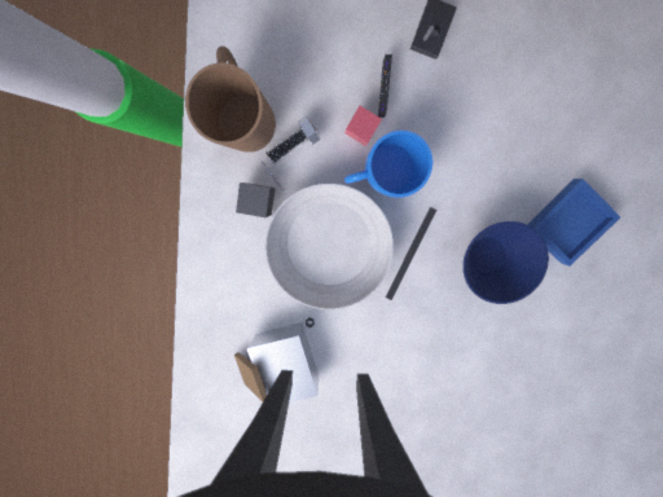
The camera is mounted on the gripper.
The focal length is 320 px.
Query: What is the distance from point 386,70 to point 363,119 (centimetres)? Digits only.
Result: 7
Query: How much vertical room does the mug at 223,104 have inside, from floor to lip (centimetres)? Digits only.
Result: 9
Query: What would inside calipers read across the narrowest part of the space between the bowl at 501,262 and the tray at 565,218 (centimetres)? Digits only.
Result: 3
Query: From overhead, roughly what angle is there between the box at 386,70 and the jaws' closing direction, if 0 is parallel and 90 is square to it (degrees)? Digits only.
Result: 89
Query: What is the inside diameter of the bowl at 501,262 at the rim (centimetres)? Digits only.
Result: 10
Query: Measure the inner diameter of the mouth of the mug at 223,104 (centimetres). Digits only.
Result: 8
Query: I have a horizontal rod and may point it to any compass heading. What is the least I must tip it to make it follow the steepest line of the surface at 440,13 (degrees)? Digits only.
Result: 0
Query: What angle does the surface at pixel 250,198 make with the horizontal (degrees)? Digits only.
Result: 0
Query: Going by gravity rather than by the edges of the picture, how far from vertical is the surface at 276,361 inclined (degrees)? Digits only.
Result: 90
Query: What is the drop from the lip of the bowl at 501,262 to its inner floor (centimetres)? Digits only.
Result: 5
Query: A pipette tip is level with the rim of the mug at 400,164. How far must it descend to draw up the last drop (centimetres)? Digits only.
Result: 6
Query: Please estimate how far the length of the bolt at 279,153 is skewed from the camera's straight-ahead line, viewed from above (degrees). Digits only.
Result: 54
